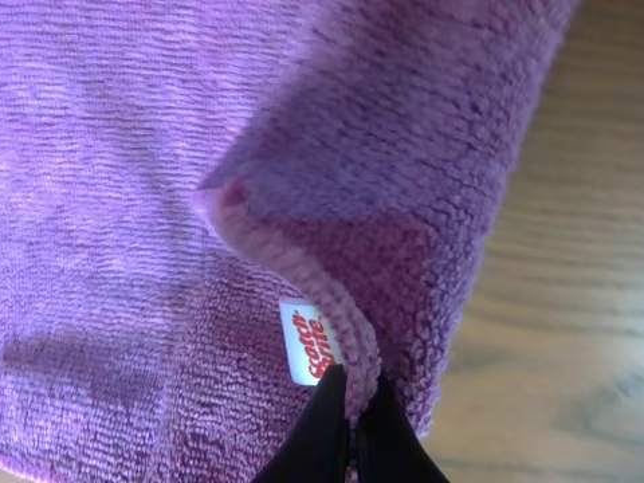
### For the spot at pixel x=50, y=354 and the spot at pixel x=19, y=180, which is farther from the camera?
the spot at pixel x=50, y=354

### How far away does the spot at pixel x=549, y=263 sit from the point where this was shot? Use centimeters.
14.6 cm

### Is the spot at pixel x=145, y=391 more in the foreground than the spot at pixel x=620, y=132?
nope

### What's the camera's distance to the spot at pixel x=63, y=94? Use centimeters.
12.1 cm

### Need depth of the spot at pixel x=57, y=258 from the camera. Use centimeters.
14.1 cm

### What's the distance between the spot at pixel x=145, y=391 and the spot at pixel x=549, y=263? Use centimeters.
14.5 cm

